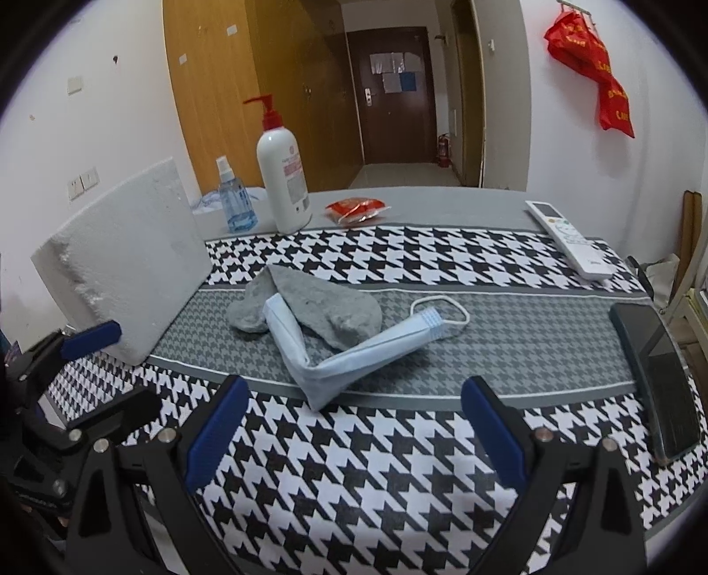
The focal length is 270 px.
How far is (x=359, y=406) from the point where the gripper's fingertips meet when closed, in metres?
0.048

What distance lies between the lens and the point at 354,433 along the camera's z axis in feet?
0.496

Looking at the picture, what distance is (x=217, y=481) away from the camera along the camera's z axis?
5.08 inches

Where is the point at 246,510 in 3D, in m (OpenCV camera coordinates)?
(-0.064, 0.124, 0.115)

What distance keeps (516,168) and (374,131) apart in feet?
8.970

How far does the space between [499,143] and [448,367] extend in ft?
5.515

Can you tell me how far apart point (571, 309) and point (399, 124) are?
3.772 meters

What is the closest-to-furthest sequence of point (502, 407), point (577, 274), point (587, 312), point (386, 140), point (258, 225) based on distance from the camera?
point (502, 407) → point (587, 312) → point (577, 274) → point (258, 225) → point (386, 140)

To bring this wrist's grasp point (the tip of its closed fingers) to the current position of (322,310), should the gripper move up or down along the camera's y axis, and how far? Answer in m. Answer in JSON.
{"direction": "up", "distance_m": 0.029}

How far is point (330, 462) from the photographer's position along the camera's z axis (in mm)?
138

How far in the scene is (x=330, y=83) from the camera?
198.7cm

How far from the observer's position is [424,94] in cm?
271.0

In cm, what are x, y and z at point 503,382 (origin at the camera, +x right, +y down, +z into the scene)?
(10.2, 5.6, 15.9)

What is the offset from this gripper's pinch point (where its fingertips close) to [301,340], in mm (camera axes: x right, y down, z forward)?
(-33, -13, 30)

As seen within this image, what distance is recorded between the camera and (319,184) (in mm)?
1963

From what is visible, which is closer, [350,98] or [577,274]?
[577,274]

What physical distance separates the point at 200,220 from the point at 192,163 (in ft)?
4.157

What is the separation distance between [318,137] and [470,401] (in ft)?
7.372

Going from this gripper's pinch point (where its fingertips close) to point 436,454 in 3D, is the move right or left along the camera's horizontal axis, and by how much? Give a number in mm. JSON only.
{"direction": "right", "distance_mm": 46}

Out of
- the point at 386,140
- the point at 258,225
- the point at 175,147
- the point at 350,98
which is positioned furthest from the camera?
the point at 386,140

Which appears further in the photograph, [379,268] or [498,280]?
[379,268]

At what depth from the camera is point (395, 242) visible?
1.021ft

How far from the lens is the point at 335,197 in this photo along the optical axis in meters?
0.454

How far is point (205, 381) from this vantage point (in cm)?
19.2

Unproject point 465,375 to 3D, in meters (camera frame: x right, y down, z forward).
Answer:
(0.076, 0.051, 0.170)

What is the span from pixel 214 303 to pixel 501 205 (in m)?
0.425
